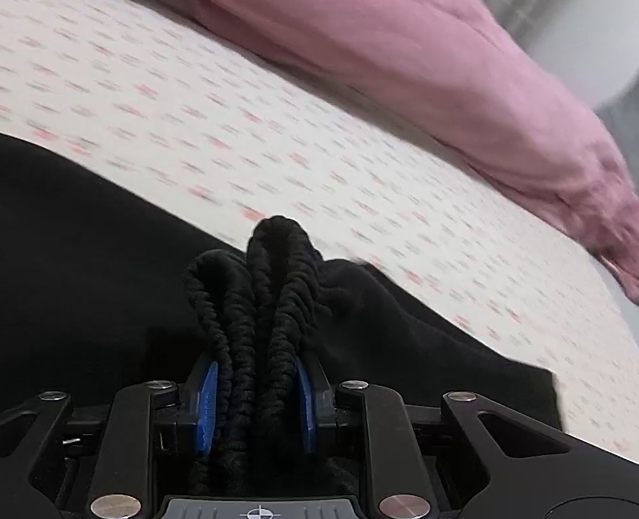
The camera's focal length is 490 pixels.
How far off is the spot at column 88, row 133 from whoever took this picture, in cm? 29 centimetres
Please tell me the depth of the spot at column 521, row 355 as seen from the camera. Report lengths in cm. 44 centimetres
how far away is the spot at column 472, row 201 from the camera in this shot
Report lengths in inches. 27 inches
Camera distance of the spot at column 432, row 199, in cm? 57 centimetres
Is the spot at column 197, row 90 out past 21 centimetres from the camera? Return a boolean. true
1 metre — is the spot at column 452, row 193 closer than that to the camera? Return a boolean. true
